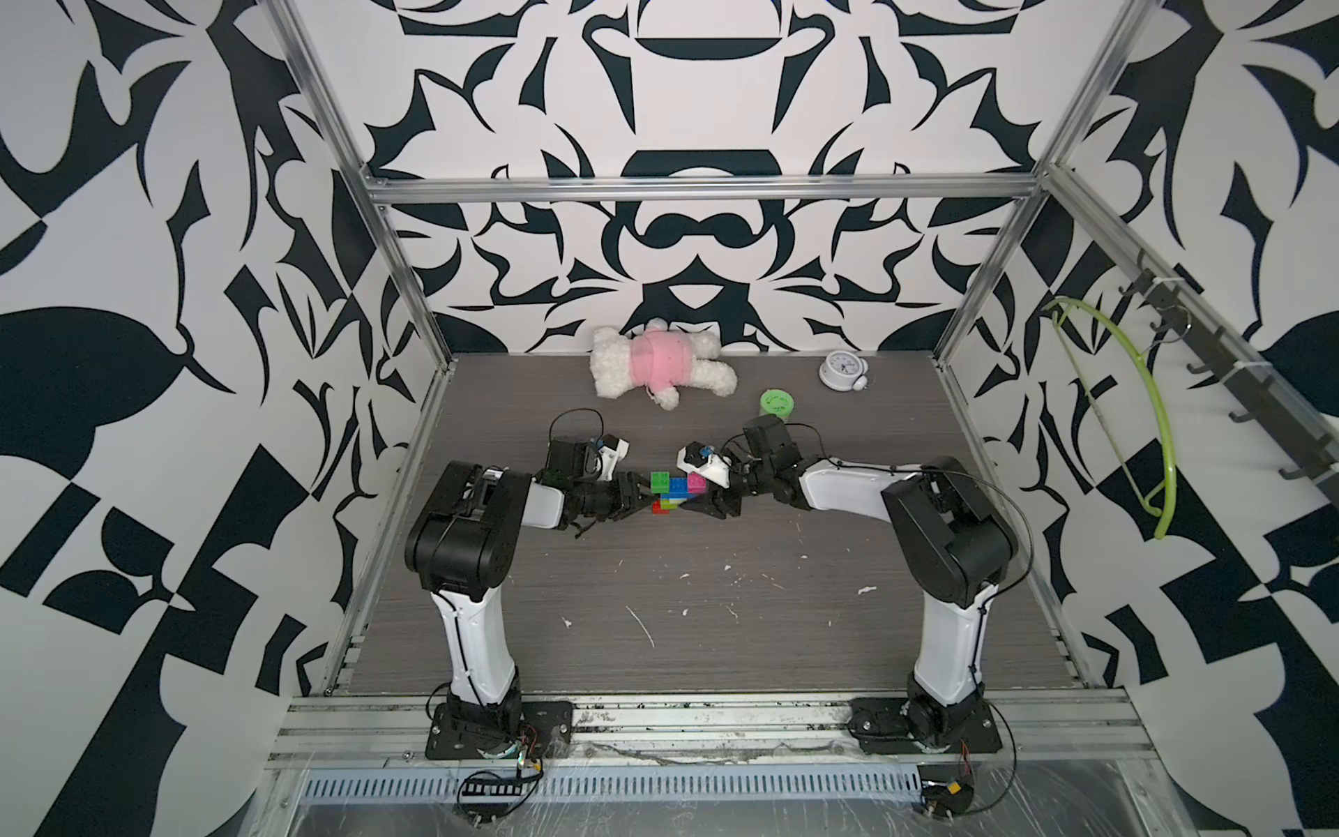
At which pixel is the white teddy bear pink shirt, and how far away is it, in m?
(660, 358), 1.095 m
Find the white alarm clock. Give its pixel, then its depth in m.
(842, 370), 1.160 m
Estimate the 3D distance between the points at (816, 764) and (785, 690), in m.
0.10
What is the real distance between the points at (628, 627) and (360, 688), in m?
0.41
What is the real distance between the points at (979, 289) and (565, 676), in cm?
108.7
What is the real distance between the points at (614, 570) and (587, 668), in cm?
15.7
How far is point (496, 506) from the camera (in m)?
0.55
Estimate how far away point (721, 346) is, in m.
1.24
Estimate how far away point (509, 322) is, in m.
1.20
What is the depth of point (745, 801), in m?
0.71
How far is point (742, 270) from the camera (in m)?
1.11
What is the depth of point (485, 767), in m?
0.73
